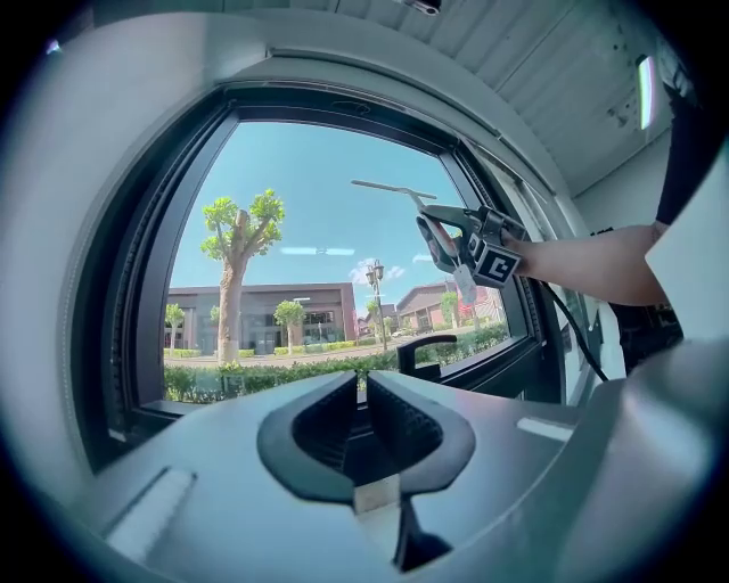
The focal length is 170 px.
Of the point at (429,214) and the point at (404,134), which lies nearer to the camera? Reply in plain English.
From the camera's viewpoint, the closer of the point at (429,214) and the point at (404,134) is the point at (429,214).

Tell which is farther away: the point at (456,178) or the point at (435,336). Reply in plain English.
Ranking the point at (456,178) and the point at (435,336) by depth, the farther comes out as the point at (456,178).

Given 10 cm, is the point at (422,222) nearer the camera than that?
no

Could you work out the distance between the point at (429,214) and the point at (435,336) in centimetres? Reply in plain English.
The vector from the point at (429,214) to the point at (435,336) has a length of 20.1 cm.

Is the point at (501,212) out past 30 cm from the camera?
yes

